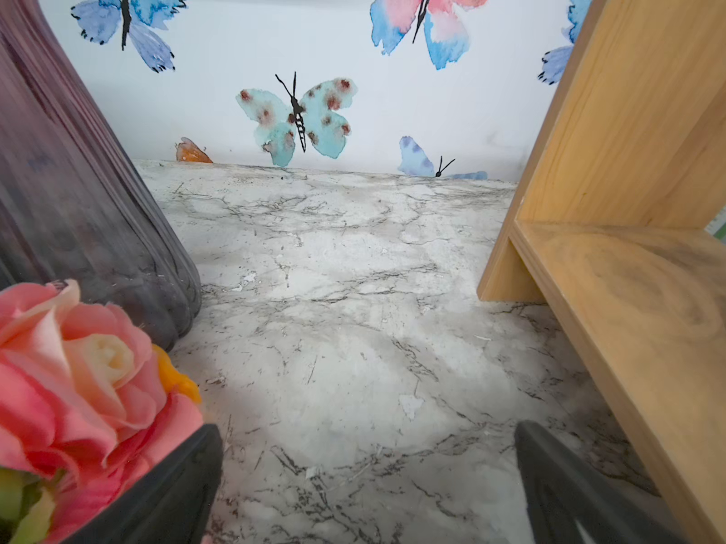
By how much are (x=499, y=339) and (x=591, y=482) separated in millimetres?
179

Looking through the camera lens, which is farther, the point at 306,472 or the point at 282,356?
the point at 282,356

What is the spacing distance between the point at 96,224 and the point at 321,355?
14.6cm

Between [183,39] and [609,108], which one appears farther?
[183,39]

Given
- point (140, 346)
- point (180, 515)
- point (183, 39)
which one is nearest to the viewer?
point (180, 515)

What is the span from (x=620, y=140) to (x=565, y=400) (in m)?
0.158

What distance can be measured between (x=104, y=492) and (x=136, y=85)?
444 mm

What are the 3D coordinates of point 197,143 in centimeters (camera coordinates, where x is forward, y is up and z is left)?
(41.9, 16.6, 23.0)

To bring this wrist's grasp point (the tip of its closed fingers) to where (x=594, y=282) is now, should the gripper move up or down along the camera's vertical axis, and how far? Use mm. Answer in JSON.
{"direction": "up", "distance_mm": 45}

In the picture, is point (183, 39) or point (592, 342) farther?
point (183, 39)

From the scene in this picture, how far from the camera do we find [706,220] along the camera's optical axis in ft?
0.714

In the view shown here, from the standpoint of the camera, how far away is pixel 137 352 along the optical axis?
0.126 meters

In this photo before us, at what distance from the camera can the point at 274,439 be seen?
17.7cm

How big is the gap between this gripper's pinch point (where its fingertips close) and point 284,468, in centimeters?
9.7

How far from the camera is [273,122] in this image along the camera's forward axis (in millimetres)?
404

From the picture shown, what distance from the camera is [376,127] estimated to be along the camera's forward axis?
40.8 centimetres

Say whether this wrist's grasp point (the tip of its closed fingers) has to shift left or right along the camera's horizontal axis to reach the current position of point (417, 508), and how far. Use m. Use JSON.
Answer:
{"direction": "right", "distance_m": 0.028}

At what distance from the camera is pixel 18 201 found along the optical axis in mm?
133

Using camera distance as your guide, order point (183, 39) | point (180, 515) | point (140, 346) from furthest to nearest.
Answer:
point (183, 39), point (140, 346), point (180, 515)

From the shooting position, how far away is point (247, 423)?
18.2 centimetres

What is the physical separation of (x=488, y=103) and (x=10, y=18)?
42.9 centimetres

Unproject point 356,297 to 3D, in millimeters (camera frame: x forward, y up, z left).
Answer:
(262, -20, 5)

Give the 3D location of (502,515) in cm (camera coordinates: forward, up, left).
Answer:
(15.9, -11.8, -7.2)

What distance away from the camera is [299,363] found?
8.37 inches

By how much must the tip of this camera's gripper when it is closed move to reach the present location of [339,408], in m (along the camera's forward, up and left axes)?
(0.097, -0.030, 0.015)

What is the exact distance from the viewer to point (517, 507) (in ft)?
0.532

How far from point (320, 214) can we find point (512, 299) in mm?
216
